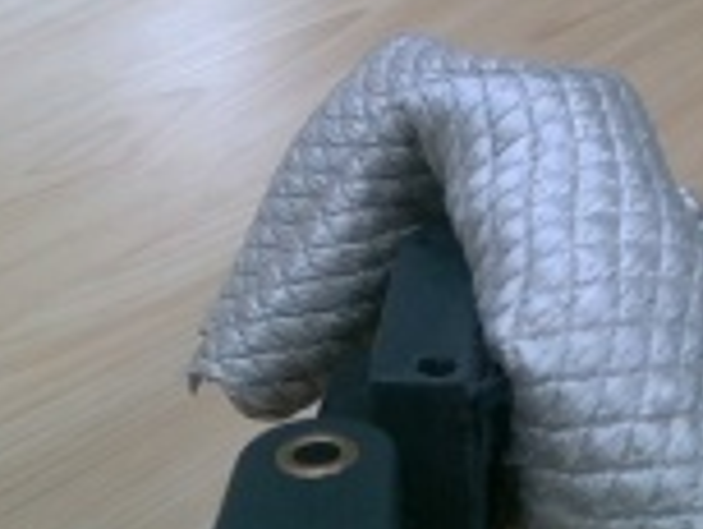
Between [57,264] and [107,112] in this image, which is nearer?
[57,264]

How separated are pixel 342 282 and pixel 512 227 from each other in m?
0.02

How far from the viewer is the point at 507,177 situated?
0.09 metres

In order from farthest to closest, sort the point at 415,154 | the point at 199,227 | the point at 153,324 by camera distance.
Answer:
the point at 199,227
the point at 153,324
the point at 415,154

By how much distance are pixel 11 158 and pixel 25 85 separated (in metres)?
0.04

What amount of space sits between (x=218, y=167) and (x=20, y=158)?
0.06 m

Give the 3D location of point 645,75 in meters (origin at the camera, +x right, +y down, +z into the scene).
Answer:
(0.104, -0.066, 0.339)

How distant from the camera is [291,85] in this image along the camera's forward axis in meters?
0.33

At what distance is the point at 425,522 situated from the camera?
0.253 ft

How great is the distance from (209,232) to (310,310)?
0.19 meters

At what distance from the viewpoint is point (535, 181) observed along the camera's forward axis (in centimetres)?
8.5

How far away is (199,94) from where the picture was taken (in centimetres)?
32.9

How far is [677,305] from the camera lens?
7.9 centimetres

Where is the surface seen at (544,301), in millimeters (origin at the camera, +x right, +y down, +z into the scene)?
(16, 3, 80)

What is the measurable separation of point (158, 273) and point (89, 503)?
6.9 centimetres

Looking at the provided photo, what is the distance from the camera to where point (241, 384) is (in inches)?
4.32

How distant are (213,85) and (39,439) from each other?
138 millimetres

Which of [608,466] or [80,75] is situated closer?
[608,466]

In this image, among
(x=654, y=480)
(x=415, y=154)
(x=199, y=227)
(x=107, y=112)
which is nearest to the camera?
(x=654, y=480)

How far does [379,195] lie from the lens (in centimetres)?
9.8

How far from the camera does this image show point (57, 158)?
0.31 m

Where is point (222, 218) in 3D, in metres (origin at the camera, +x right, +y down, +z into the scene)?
(-0.035, -0.013, 0.289)
